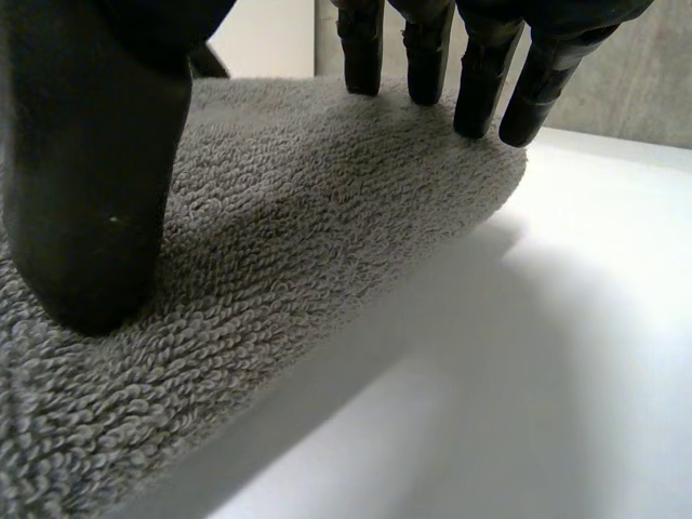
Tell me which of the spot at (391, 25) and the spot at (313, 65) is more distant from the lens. the spot at (313, 65)
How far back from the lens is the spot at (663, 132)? 50.3 cm
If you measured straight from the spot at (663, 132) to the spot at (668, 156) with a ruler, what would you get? 4.5 cm
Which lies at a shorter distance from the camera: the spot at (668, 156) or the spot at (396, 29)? the spot at (668, 156)
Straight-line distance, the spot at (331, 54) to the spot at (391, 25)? 15.9 cm
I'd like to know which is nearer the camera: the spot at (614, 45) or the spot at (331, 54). the spot at (614, 45)
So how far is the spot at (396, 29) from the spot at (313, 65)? 21.9 cm
